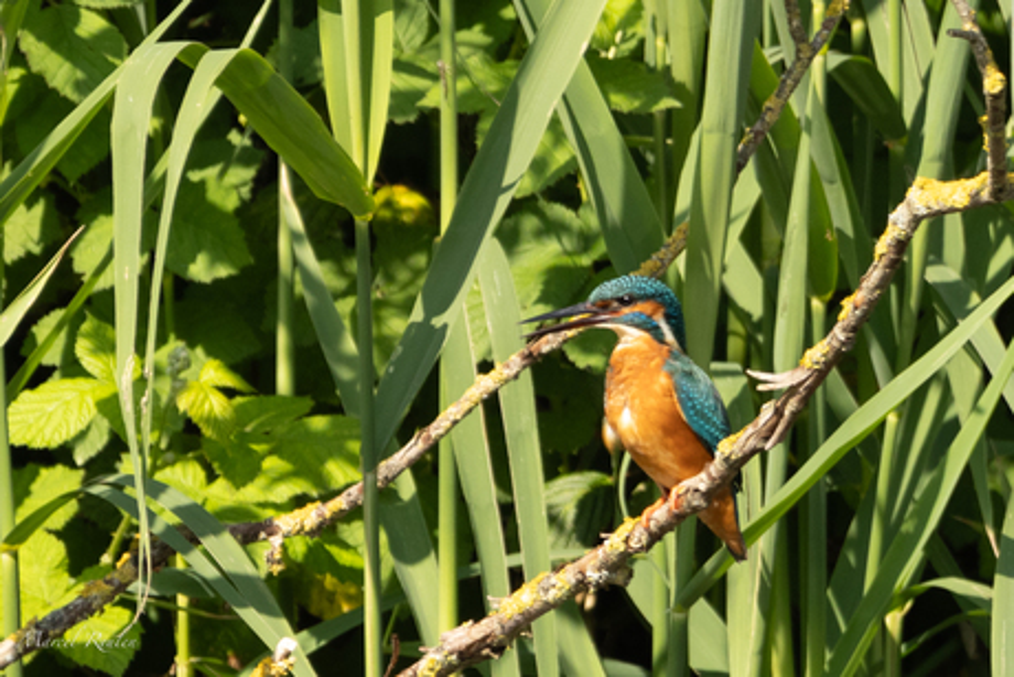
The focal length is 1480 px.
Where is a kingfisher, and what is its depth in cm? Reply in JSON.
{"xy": [657, 393], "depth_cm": 66.1}
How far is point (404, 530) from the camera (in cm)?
59.4
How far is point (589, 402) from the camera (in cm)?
79.5
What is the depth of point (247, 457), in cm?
68.0
